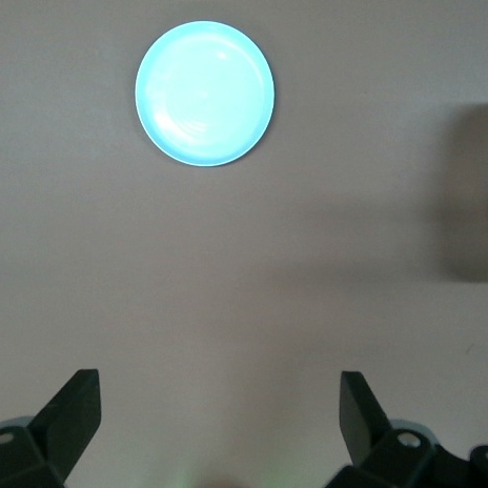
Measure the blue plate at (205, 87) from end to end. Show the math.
True size ≈ 18.6 cm
Opposite edges: (205, 21), (205, 165)
Apparent size = 165 − 21 = 144 px
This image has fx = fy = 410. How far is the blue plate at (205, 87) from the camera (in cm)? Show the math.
Depth = focal length × true size ÷ apparent size = 410 × 18.6 ÷ 144 = 53.0 cm
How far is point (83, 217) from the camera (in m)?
0.59
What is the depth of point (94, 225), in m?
0.60
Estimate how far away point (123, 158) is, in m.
0.58
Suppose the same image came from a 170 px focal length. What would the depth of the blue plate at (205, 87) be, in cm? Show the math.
Depth = focal length × true size ÷ apparent size = 170 × 18.6 ÷ 144 = 22.0 cm
